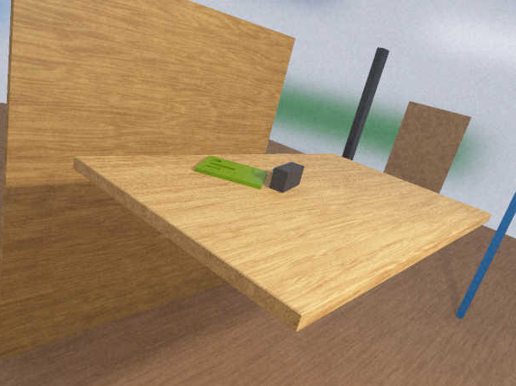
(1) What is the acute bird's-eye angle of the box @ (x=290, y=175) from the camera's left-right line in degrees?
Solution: 65
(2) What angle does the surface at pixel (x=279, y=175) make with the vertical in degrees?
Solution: 0
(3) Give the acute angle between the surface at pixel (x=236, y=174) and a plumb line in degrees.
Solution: 88
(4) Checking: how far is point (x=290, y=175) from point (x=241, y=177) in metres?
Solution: 0.120
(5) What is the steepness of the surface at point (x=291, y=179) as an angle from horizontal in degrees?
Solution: 90
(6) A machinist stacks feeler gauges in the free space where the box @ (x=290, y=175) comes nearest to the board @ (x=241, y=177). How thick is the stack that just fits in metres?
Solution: 0.018
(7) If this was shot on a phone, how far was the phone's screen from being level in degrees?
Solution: 73
